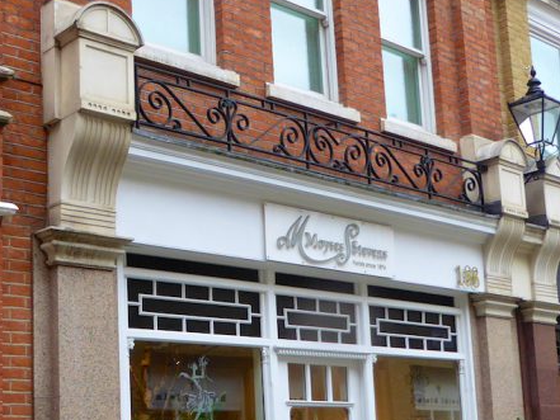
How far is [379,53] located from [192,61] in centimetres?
257

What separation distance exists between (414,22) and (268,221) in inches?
151

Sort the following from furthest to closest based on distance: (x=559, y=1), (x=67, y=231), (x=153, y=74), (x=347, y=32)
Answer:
(x=559, y=1) → (x=347, y=32) → (x=153, y=74) → (x=67, y=231)

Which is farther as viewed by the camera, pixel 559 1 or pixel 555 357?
pixel 559 1

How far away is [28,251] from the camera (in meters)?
6.60

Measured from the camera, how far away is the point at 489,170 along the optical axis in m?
10.5

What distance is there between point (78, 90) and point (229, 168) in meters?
1.45

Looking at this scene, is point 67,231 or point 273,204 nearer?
point 67,231

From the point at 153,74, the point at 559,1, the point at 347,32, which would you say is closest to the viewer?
the point at 153,74

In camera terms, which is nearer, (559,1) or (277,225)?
(277,225)

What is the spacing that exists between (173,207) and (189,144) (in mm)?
503

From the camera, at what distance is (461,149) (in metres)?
10.7

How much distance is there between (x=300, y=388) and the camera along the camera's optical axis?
833cm

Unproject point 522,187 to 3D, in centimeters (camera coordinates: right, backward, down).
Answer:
(256, -1072, -22)

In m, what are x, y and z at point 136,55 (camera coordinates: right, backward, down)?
(-1.12, -7.70, -1.20)

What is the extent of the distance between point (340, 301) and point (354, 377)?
71cm

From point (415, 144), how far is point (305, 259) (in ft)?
7.75

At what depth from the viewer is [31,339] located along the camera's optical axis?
21.2 ft

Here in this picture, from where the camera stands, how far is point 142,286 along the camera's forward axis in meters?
7.33

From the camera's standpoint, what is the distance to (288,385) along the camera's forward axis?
324 inches

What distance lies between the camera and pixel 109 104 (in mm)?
6816

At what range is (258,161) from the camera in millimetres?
7886

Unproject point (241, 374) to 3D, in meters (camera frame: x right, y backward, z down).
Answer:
(-0.31, -7.93, 1.35)
